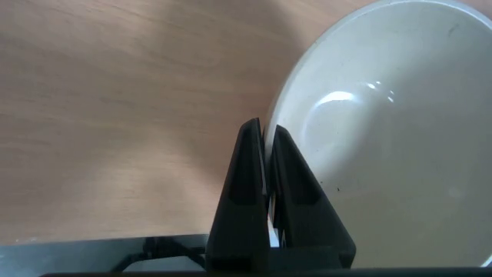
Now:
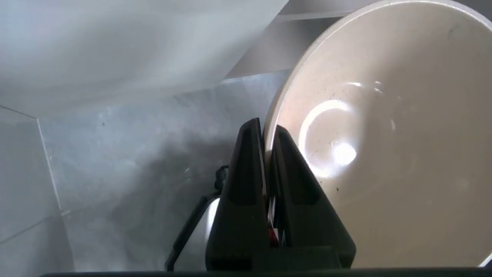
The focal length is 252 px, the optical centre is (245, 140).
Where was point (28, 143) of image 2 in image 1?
out of view
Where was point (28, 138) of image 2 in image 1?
out of view
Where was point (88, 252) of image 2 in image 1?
out of view
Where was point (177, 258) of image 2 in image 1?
out of view
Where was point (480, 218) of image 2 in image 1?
out of view
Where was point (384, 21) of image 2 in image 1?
moved
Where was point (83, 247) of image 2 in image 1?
out of view
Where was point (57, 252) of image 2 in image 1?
out of view
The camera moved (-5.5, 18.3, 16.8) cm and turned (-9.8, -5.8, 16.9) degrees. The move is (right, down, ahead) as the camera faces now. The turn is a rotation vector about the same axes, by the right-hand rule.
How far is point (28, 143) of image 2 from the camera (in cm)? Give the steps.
Same point in image 1: out of view, so can't triangulate
Depth ≈ 51.7 cm
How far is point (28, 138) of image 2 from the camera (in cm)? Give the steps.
Same point in image 1: out of view, so can't triangulate
Depth ≈ 51.9 cm
